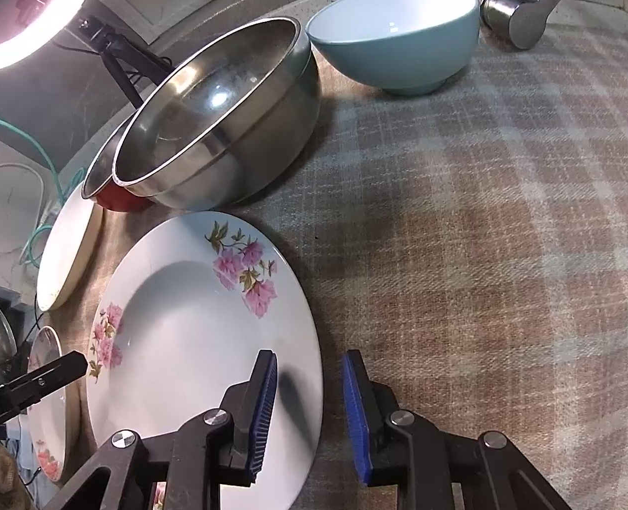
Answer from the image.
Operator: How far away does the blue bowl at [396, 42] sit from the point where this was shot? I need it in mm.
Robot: 121 mm
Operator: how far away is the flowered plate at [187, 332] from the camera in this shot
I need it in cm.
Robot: 17.5 cm
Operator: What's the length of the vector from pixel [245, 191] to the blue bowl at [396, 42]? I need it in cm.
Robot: 11.2 cm
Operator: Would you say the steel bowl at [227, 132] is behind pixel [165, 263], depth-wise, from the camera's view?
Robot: no
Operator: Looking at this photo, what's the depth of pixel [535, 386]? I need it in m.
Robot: 0.098 m
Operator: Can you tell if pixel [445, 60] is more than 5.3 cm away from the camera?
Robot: yes
